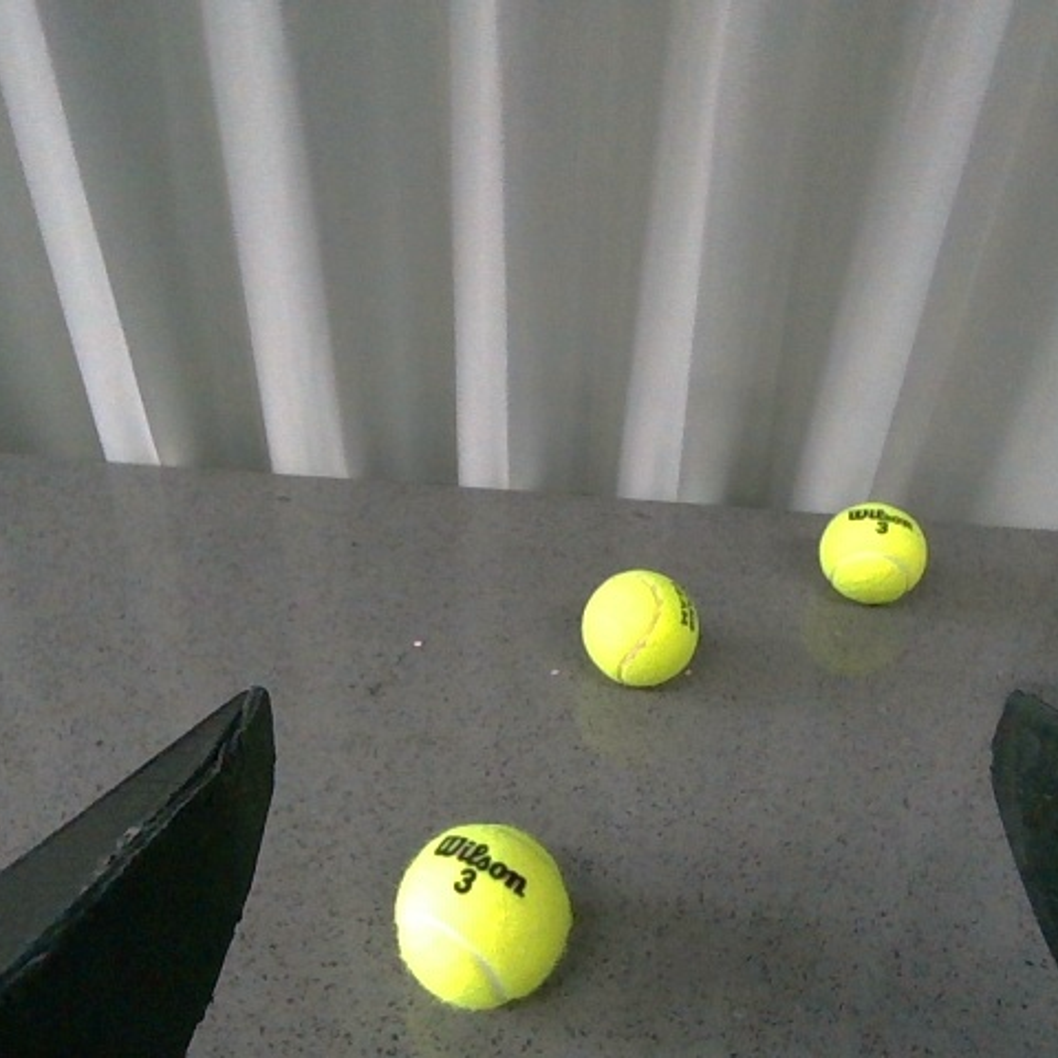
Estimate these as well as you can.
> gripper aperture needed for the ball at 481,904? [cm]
It measures about 6.7 cm.
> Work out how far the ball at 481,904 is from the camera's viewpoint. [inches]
The ball at 481,904 sits about 12.6 in away.
